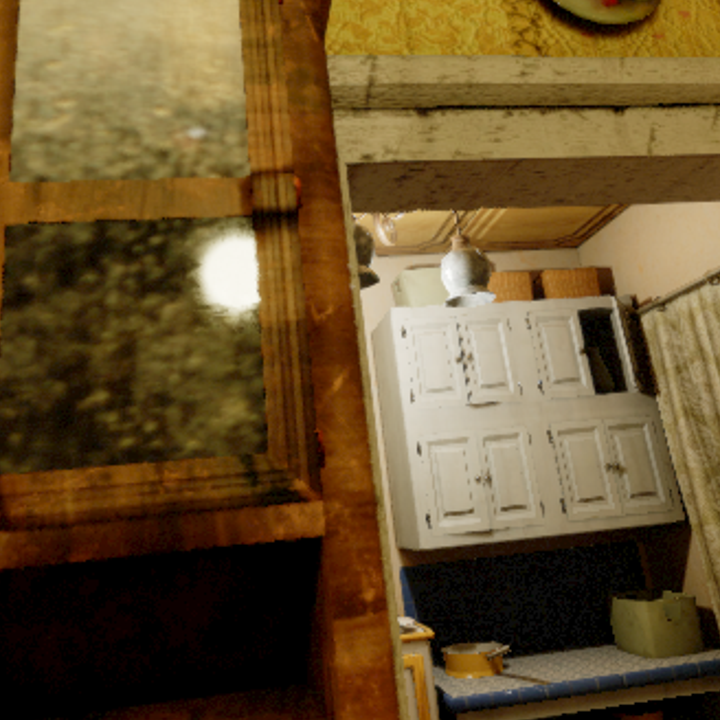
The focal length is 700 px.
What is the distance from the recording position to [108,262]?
662mm

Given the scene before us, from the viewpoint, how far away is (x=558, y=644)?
3734 millimetres

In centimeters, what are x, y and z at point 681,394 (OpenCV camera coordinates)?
(146, 13, 331)

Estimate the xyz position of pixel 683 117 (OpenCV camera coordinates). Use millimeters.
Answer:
(627, -476, 1344)

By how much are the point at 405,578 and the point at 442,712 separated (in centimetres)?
65

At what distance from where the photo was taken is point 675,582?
147 inches

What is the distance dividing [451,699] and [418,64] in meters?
2.57

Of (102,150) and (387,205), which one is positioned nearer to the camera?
(102,150)

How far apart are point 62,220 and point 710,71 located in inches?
49.2

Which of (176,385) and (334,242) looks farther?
(334,242)

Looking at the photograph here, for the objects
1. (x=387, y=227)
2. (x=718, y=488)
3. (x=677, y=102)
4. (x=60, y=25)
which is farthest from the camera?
(x=718, y=488)

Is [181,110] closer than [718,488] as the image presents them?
Yes

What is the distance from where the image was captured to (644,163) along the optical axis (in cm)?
134

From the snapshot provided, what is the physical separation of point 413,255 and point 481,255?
1.37 m

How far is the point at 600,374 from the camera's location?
147 inches

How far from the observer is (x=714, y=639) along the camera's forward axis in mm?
3485

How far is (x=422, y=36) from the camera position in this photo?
132 centimetres

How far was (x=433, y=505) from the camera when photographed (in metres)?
3.30

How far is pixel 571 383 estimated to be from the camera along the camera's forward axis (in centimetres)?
357

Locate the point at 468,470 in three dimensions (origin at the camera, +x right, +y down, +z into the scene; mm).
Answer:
(494, 487, 3360)

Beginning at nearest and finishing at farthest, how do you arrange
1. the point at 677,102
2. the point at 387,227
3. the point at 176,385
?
1. the point at 176,385
2. the point at 677,102
3. the point at 387,227

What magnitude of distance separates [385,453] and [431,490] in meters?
0.54

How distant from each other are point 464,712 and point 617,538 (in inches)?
55.9
